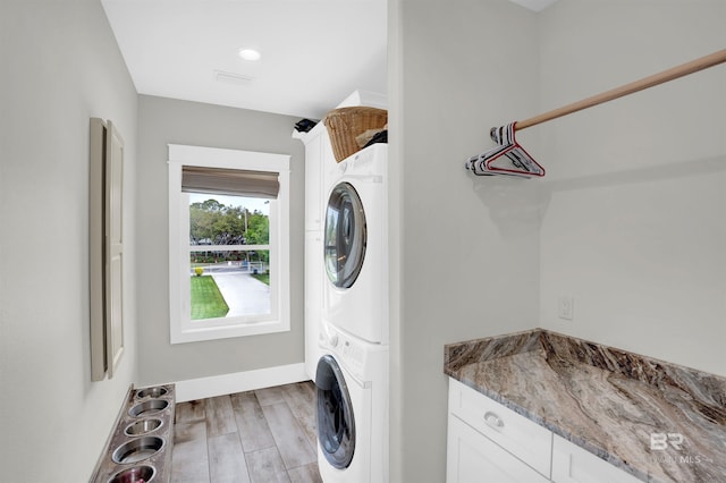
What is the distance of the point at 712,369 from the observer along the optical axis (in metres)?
1.28

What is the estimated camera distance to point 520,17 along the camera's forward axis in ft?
6.05

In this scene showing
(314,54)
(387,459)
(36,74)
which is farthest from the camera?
(314,54)

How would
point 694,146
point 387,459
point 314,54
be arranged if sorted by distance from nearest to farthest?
point 694,146 < point 387,459 < point 314,54

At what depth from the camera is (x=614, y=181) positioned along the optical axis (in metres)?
1.58

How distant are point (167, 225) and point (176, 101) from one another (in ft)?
3.48

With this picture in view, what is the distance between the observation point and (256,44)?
225cm

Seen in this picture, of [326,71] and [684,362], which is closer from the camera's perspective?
[684,362]

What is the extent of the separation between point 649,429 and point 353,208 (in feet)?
4.41

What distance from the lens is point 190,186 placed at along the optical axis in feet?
10.6

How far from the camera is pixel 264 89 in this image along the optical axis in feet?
9.57

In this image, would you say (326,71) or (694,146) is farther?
(326,71)

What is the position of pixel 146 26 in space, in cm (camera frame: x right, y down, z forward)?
(-121, -120, 204)

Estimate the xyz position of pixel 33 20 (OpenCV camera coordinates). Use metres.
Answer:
(-0.96, -0.64, 1.07)

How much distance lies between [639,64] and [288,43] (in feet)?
5.94

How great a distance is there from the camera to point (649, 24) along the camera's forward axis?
57.5 inches

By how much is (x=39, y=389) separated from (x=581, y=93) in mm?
2364

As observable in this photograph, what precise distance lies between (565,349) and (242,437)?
2.21m

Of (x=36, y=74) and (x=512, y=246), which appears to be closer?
(x=36, y=74)

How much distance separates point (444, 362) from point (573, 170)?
109 centimetres

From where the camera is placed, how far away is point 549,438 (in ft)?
3.82

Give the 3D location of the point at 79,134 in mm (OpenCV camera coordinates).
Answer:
(-1148, -435, 1485)

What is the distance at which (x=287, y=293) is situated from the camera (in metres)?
3.56
